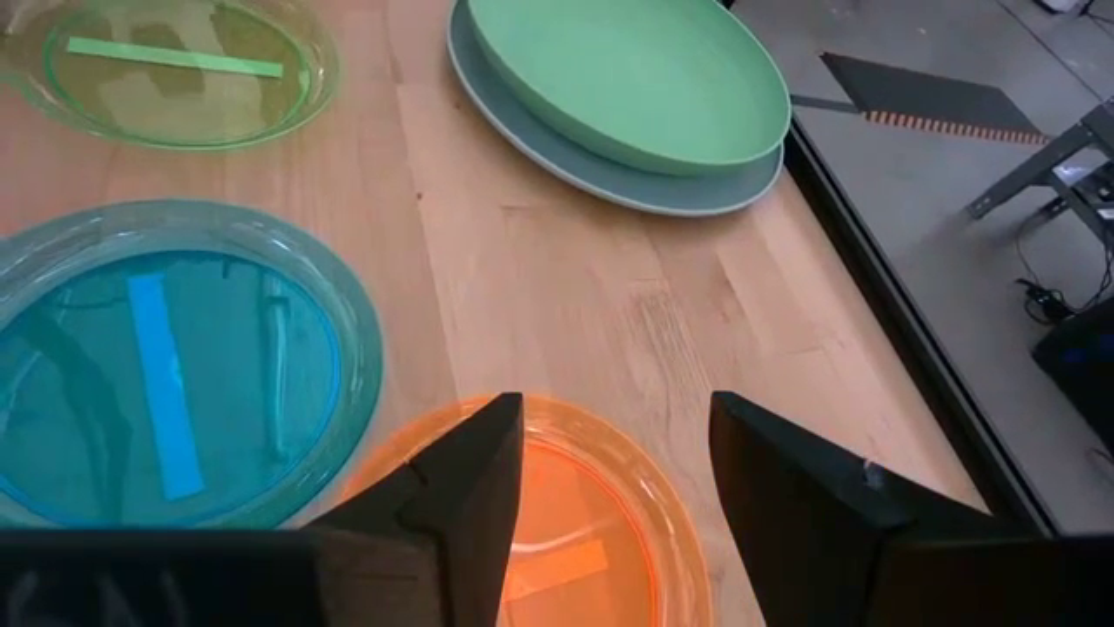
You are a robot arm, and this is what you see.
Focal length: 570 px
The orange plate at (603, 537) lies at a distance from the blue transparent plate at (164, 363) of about 19.4 centimeters.
